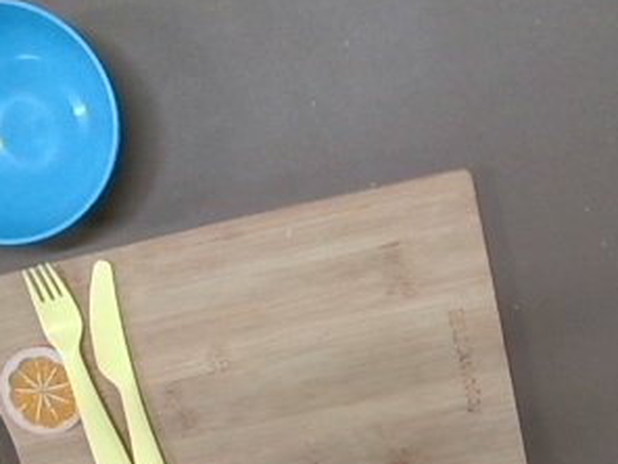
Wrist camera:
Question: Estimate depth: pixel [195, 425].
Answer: 51.6 cm or so.

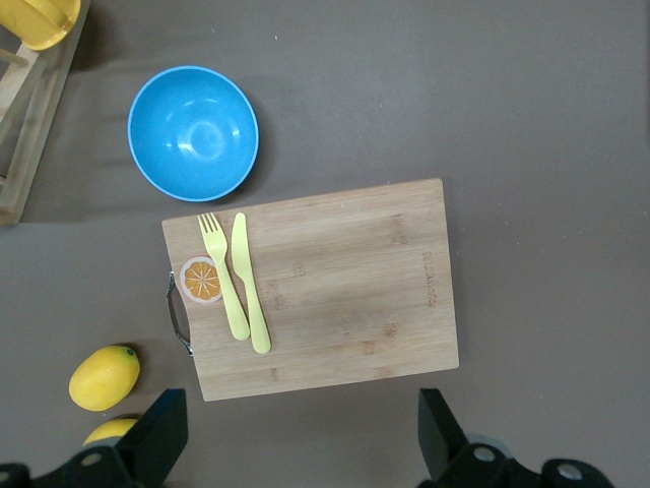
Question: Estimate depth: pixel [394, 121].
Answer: 45.1 cm or so.

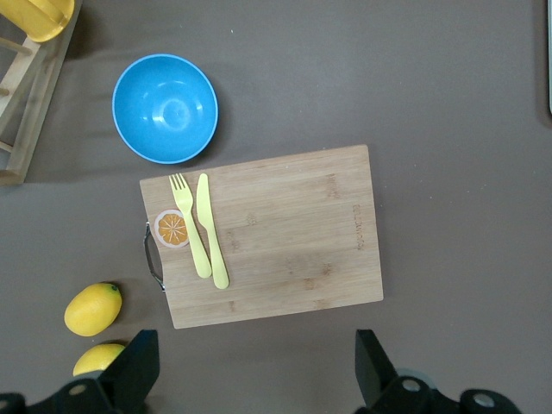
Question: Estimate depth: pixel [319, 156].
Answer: 47.1 cm or so.

